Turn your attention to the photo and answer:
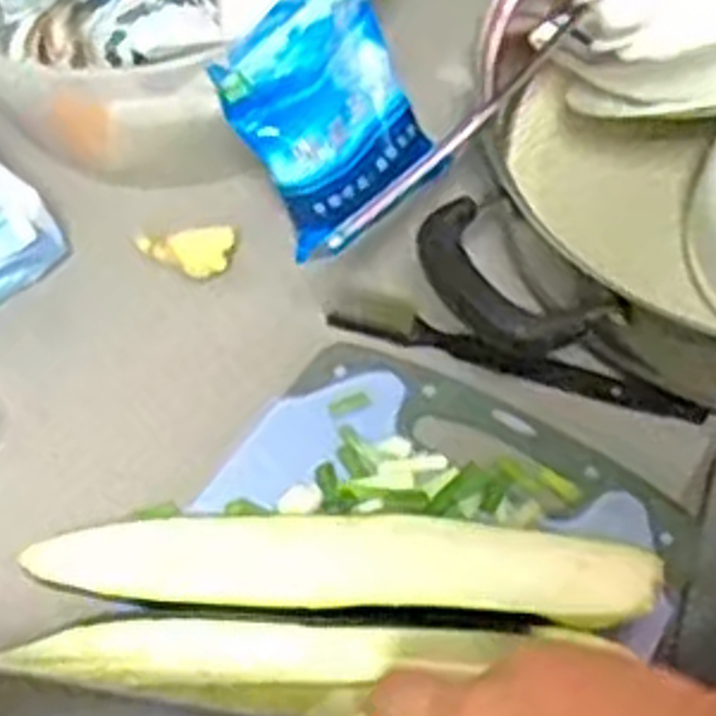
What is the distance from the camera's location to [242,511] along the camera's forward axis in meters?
0.63

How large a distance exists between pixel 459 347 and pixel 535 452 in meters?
0.07

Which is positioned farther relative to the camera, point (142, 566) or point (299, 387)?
point (299, 387)

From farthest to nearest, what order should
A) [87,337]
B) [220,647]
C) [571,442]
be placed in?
[87,337], [571,442], [220,647]

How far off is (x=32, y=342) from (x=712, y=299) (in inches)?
13.42

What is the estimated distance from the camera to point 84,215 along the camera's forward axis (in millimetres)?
755

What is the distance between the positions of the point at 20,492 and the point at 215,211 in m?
0.18

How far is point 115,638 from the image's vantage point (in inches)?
22.90

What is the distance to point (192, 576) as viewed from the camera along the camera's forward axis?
1.979 feet

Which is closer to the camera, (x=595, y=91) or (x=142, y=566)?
(x=142, y=566)

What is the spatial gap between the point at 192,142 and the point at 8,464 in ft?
0.65

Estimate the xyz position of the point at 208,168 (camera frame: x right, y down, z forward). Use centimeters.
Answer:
(-8.0, -10.3, 75.3)

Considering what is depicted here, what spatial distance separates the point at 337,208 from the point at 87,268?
0.14 m

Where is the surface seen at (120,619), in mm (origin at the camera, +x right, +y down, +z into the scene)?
(-99, 109, 588)

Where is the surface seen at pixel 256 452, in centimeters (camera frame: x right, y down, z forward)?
(-4.7, 4.4, 65.3)

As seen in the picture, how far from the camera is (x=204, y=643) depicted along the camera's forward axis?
575mm

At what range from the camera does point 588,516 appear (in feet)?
2.02

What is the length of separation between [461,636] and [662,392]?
0.16 metres

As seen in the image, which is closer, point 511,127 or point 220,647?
point 220,647

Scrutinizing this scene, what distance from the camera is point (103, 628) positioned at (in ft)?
1.92

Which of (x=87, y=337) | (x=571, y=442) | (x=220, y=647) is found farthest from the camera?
(x=87, y=337)

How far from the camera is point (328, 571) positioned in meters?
0.59

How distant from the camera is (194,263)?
0.71m
